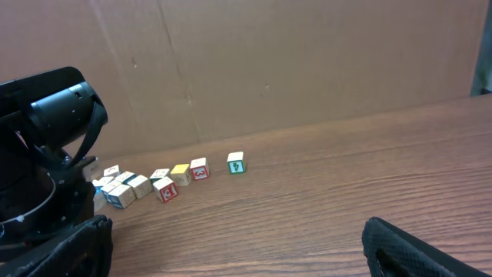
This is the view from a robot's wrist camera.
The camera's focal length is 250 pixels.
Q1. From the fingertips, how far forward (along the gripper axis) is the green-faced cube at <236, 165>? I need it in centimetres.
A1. Estimated 34.0 cm.

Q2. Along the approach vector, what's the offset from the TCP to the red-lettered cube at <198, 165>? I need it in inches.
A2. 13.5 in along the approach axis.

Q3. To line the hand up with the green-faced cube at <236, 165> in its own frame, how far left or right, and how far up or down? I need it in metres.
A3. The sideways and vertical offset from the gripper's axis to the green-faced cube at <236, 165> is 0.017 m to the left and 0.176 m down.

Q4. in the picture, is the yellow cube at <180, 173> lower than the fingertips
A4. Nope.

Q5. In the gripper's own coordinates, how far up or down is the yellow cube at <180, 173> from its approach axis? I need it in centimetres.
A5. For the arm to point straight at the yellow cube at <180, 173>, its up/down shift in the tool frame is 18.6 cm down.

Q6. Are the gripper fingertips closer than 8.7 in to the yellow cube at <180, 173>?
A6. Nope.

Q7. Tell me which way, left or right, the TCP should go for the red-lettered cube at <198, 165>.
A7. Left, that's it.

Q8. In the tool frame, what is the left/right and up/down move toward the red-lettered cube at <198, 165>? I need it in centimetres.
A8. You'd move 8.9 cm to the left and 17.8 cm down.

